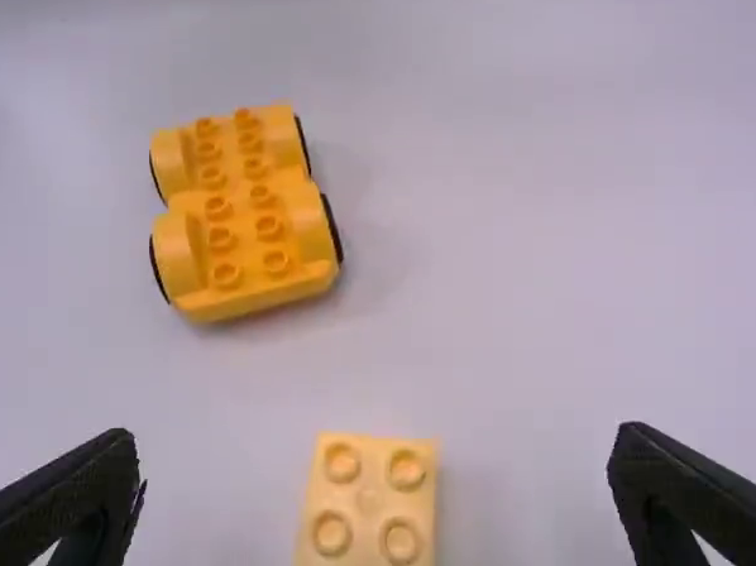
remaining fingertip advance to the pale yellow plastic block located at 367,519: 1cm
offset from gripper axis to the pale yellow plastic block located at 367,519: left 0cm, down 3cm
